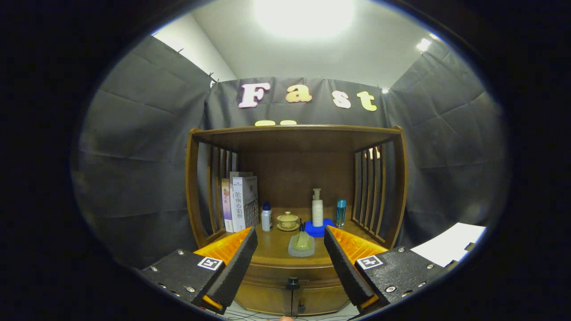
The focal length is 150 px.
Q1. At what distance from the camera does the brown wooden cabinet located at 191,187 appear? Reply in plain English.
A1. Relative to the camera, the brown wooden cabinet located at 191,187 sits at a depth of 309 millimetres.

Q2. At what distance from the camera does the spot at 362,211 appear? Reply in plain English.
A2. Relative to the camera, the spot at 362,211 sits at a depth of 506 millimetres.

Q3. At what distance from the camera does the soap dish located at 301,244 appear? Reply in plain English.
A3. Relative to the camera, the soap dish located at 301,244 sits at a depth of 348 millimetres.

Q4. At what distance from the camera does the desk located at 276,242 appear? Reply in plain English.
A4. Relative to the camera, the desk located at 276,242 sits at a depth of 422 millimetres.

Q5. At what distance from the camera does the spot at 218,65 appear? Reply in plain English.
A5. Relative to the camera, the spot at 218,65 sits at a depth of 1616 millimetres.

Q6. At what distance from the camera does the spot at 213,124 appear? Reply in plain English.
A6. Relative to the camera, the spot at 213,124 sits at a depth of 1094 millimetres.

